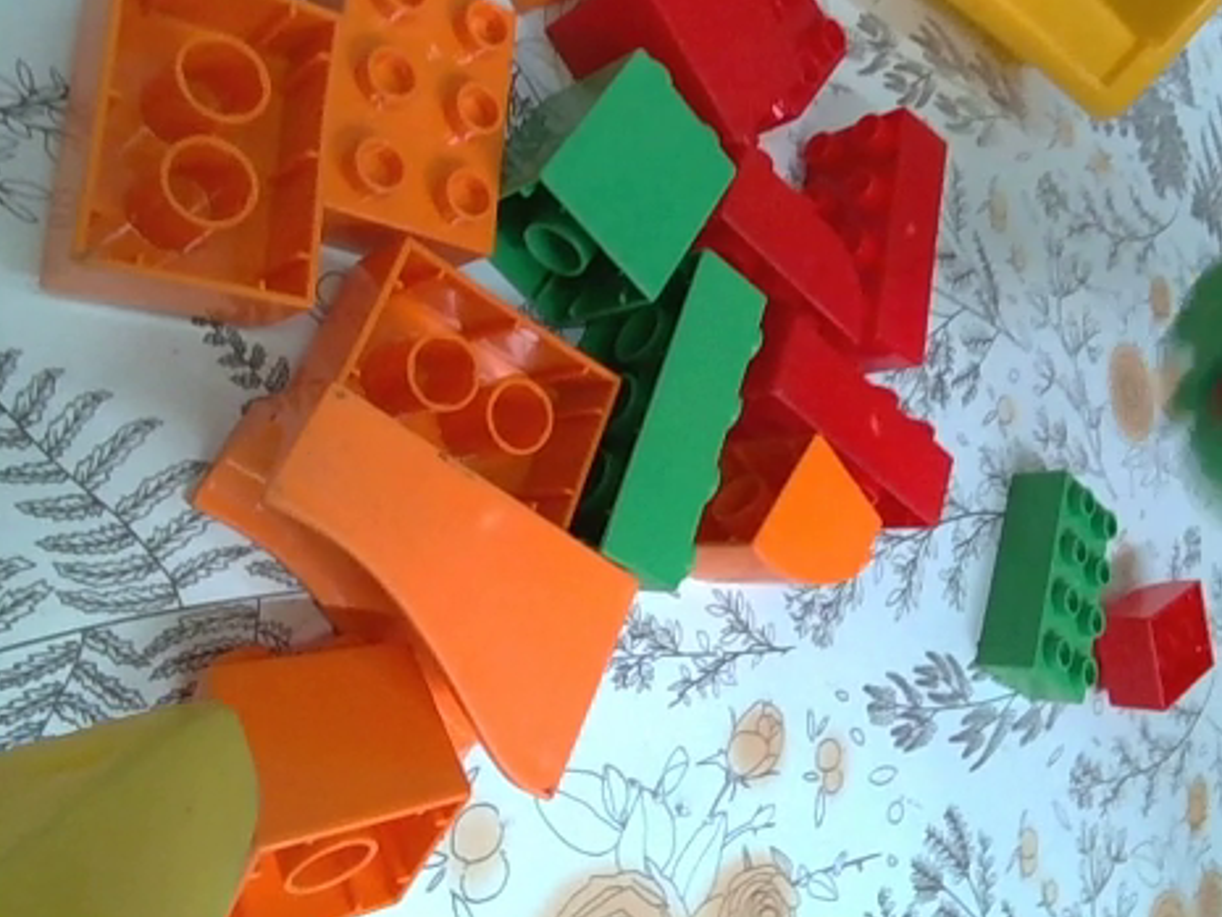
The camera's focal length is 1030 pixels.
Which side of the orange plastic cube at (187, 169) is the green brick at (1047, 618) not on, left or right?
Left

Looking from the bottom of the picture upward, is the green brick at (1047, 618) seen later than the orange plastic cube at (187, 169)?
No

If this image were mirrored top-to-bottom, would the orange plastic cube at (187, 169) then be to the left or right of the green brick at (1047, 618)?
Left

